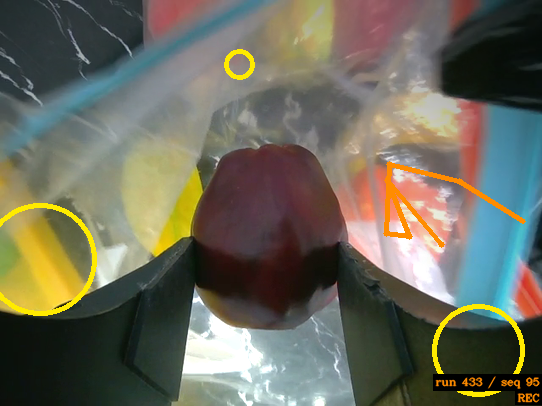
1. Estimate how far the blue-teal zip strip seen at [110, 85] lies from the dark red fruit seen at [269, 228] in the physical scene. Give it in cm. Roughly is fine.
A straight line from the dark red fruit seen at [269, 228] to the blue-teal zip strip seen at [110, 85] would be 22 cm long.
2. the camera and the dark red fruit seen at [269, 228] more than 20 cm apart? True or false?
False.
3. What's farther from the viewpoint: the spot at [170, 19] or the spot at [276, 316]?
As for the spot at [170, 19] and the spot at [276, 316], the farther away is the spot at [170, 19].
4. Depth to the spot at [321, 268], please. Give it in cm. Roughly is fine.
In camera coordinates, the spot at [321, 268] has a depth of 13 cm.
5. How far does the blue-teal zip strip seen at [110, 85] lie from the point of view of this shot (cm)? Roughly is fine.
The depth of the blue-teal zip strip seen at [110, 85] is 27 cm.
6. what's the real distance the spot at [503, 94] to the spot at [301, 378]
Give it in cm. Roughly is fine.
A string stretched from the spot at [503, 94] to the spot at [301, 378] would measure 33 cm.
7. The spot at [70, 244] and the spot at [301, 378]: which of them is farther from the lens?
Of the spot at [70, 244] and the spot at [301, 378], the more distant from the viewpoint is the spot at [301, 378].
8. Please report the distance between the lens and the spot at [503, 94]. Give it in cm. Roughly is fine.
Along the camera's viewing axis, the spot at [503, 94] is 7 cm out.
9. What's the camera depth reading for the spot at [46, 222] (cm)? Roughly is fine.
The spot at [46, 222] is at a depth of 26 cm.
